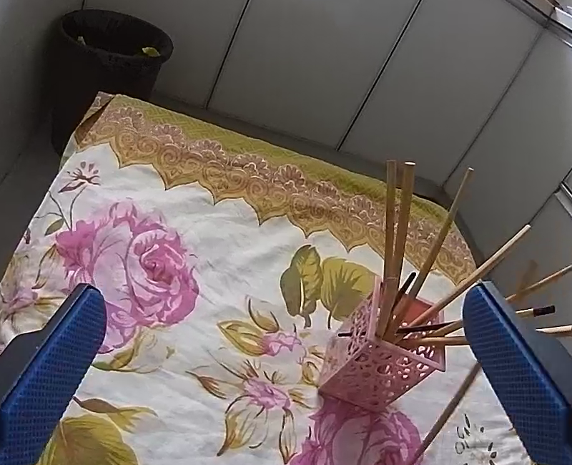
For the spot at 204,223 versus the spot at 352,74, the deeper object is the spot at 352,74.
The distance from the camera to the spot at 166,104 is one hundred eleven centimetres.
The spot at 294,182 lies at roughly sixty-one centimetres from the camera.
Along the camera's viewing axis, the spot at 6,315 is thirty-one centimetres out.
The depth of the spot at 570,39 is ninety-two centimetres.
Going straight from the spot at 294,182 to the spot at 6,315 covers forty-one centimetres.
